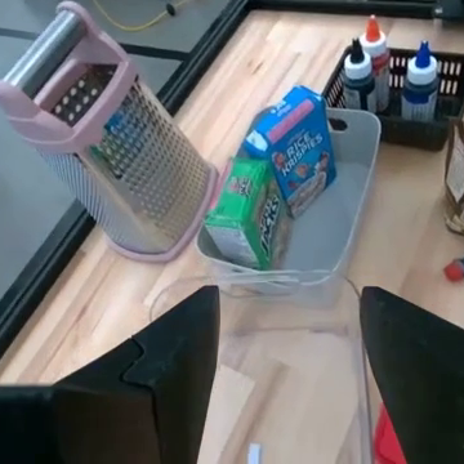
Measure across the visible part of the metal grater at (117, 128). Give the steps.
True size ~ 12.1 cm
Edge pixels: (61, 178), (154, 97)
Size in the image = sqrt((154 - 61)**2 + (178 - 97)**2) = 123 px
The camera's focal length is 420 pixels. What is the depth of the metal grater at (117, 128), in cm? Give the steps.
Distance from the camera = focal length * true size / size in the image = 420 * 12.1 / 123 = 41.3 cm
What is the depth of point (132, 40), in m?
2.338
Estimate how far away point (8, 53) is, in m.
2.585
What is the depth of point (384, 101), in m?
0.505
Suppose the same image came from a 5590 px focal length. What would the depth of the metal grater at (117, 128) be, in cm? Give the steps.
Distance from the camera = focal length * true size / size in the image = 5590 * 12.1 / 123 = 549.9 cm
